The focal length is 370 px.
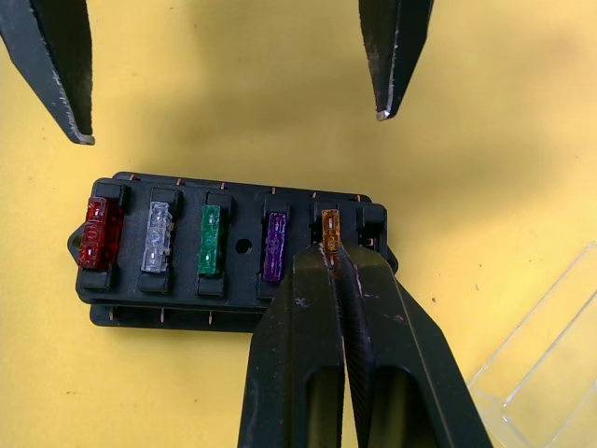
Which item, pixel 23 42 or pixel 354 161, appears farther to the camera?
pixel 354 161

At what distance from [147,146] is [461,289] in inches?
5.61

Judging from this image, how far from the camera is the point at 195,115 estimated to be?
15.0 cm

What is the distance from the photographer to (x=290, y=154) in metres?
0.153

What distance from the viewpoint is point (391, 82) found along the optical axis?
0.092 m

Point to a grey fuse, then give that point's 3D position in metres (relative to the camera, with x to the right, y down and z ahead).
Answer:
[159, 238], at (-0.042, 0.006, 0.110)

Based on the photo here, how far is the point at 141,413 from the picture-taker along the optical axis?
124mm

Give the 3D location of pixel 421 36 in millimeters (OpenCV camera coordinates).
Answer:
(30, -44, 89)

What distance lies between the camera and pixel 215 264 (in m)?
0.110

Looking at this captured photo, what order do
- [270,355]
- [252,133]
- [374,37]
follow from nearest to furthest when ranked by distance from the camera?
[270,355]
[374,37]
[252,133]

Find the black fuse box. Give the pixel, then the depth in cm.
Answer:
(233,280), 11.5 cm

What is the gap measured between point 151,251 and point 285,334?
0.205ft

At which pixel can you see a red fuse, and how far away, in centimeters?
(96, 232), 10.5 centimeters

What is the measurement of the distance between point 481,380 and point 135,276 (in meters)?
0.140

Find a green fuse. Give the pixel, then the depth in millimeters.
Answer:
(210,240), 112 millimeters

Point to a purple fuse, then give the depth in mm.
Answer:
[275,246], 115 mm

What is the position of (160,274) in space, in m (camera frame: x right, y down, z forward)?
(-0.041, 0.017, 0.109)

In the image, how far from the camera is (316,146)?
6.10 inches

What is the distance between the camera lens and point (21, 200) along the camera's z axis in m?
0.133

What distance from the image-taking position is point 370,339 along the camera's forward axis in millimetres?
62

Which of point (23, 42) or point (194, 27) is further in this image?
point (194, 27)

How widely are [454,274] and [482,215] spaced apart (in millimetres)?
31

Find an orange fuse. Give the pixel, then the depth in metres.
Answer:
(330, 225), 0.101 metres
